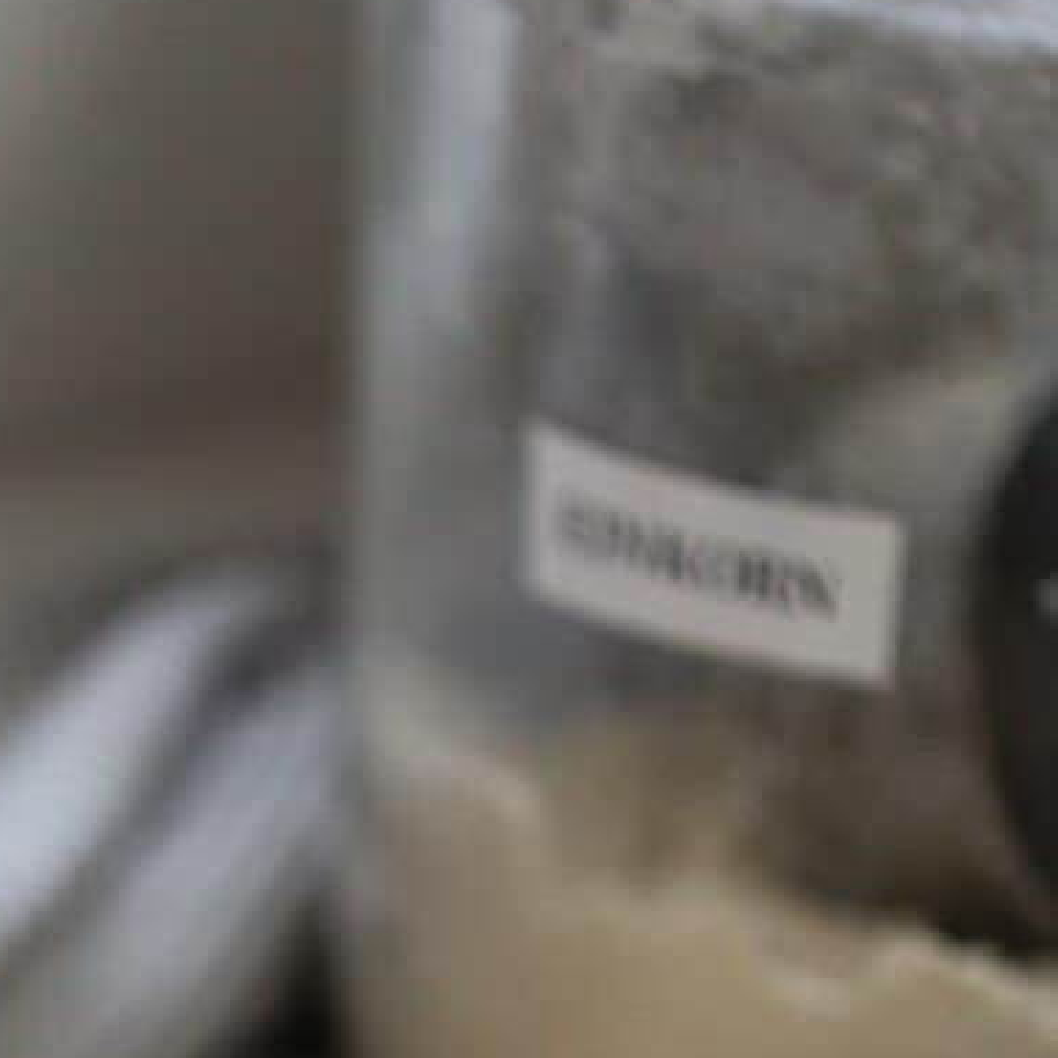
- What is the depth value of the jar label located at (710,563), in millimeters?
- Close to 820 mm.
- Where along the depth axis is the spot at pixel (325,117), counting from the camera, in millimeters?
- It's 1124 mm away.
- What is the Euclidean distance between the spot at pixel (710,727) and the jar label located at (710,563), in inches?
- 1.1 in
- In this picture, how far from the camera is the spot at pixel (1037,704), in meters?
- Its depth is about 0.803 m.
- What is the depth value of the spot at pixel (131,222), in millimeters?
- The spot at pixel (131,222) sits about 1102 mm away.
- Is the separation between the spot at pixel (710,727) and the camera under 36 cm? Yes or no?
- No.
